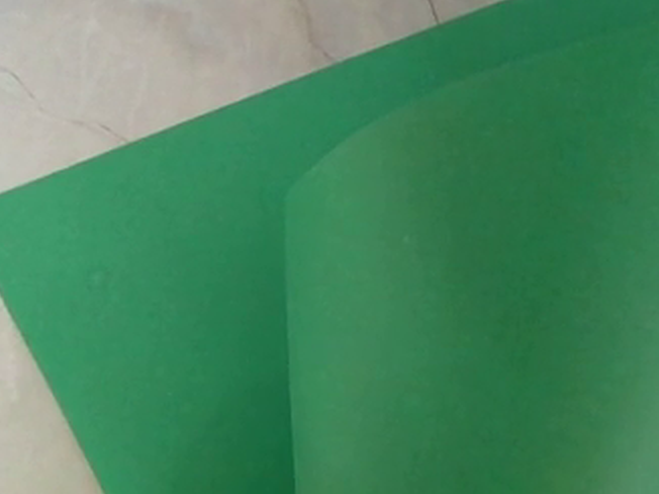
**How far is it from pixel (583, 258) over to the sheet at pixel (603, 217) (millimeters)? Tell me briefly.**
The distance is about 7 mm.

**Estimate the distance that separates pixel (510, 412) and pixel (213, 114). Use millimeters. Tell me briefly.**
Somewhere around 56 mm.

**The sheet at pixel (603, 217): more than 220 mm from the lens or not?**
no

**Tell me how far into the scene pixel (205, 7) sits, measured from the camera. Use millimeters. Tell me briefly.**
Its depth is about 104 mm.

**From where this photo was taken, how far away is pixel (510, 412) (millimeters)? Tell me briefly.**
Estimated at 108 mm.

**How far does pixel (583, 258) lie from the point of view of this shot (millimeters)? Tell me briefly.**
Approximately 110 mm.

**what's the real distance pixel (205, 7) to pixel (516, 213)
Use millimeters. Tell me briefly.**
Roughly 48 mm.

